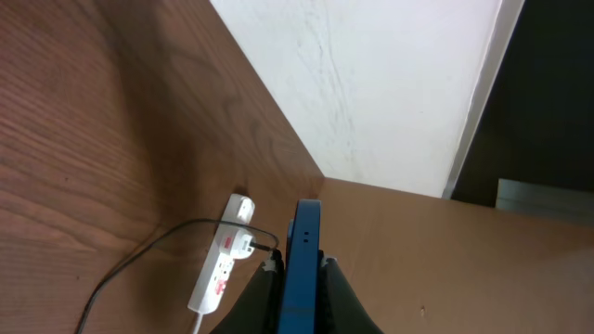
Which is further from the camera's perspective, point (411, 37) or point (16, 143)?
point (411, 37)

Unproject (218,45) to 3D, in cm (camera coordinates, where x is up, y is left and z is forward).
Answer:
(18.3, 12.2, 45.2)

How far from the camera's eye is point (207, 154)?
1.559 ft

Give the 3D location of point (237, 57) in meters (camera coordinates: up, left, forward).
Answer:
(0.181, 0.103, 0.496)

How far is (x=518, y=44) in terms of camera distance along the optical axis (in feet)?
1.28

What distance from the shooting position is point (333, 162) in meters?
0.86

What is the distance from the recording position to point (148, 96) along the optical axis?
362mm

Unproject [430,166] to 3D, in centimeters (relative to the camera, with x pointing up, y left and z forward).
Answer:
(0.2, -29.7, 68.5)

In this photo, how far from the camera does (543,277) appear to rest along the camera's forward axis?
67.6 cm

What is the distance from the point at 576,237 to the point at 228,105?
0.82 meters

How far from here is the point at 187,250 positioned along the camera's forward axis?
1.542 feet

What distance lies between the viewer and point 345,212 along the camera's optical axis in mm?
916

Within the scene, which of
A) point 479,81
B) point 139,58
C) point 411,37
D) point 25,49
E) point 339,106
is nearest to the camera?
point 25,49

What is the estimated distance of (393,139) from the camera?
625 millimetres

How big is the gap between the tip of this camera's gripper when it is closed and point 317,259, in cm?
1.8

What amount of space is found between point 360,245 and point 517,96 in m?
0.54

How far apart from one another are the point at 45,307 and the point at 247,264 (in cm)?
38.9

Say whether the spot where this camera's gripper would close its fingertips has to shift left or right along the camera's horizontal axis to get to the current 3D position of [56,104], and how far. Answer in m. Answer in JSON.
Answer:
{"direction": "left", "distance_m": 0.224}

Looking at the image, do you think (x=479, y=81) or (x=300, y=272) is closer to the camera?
(x=300, y=272)

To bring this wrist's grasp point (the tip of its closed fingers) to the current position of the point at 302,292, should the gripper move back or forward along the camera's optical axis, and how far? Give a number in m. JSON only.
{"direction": "back", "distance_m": 0.023}

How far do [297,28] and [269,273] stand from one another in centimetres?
40.5

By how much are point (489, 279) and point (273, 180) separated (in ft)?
1.86

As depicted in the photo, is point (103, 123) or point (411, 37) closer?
point (103, 123)

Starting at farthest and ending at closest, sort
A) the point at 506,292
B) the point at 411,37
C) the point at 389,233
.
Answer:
the point at 389,233 → the point at 506,292 → the point at 411,37

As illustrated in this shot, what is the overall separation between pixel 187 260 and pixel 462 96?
0.49 meters

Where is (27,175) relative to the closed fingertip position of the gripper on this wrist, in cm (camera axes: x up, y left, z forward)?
(2.6, 24.1, 17.0)

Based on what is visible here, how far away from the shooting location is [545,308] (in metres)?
0.65
